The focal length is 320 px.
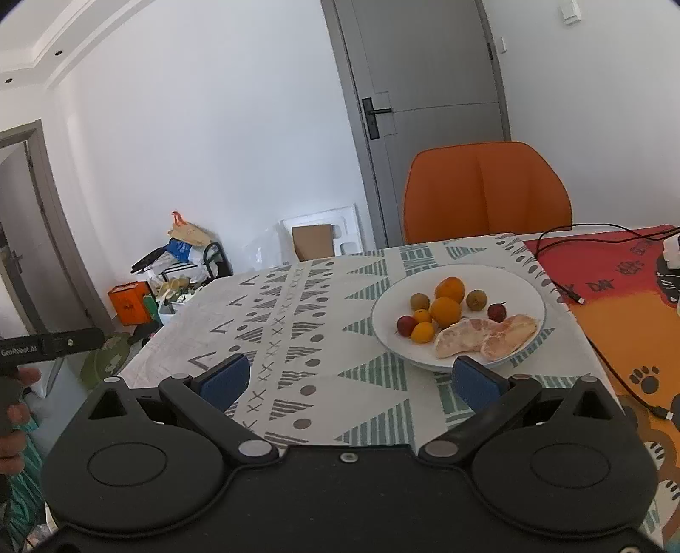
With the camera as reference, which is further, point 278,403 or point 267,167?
point 267,167

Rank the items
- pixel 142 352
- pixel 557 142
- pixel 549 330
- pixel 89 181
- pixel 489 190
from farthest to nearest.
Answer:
pixel 89 181 > pixel 557 142 > pixel 489 190 > pixel 142 352 > pixel 549 330

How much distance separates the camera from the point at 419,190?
774 mm

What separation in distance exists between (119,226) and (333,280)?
233.3cm

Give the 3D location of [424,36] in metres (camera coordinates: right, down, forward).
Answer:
(0.397, -1.315, 1.287)

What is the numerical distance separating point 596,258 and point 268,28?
1873mm

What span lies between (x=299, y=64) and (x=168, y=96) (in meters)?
0.886

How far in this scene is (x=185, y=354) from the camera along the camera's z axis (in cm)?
44.5

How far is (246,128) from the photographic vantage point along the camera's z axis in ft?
5.331

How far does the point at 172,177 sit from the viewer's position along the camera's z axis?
179.1 centimetres

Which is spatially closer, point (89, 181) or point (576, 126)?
point (576, 126)

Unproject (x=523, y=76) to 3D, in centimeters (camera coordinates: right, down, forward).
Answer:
(80.5, -95.8, 108.1)

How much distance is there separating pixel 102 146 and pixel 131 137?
334 millimetres

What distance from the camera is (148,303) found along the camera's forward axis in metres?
2.044

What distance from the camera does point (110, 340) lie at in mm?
2093

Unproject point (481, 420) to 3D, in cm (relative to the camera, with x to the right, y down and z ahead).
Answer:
(3.1, 3.2, 6.5)

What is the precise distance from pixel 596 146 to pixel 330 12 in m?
1.460

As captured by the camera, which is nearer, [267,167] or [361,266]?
[361,266]

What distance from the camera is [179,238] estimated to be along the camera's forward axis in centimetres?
183.3

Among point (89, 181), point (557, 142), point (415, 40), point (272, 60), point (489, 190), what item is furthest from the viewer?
point (89, 181)

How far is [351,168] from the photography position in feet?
5.557

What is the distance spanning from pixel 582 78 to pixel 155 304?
2.715 m

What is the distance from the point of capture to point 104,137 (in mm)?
1645
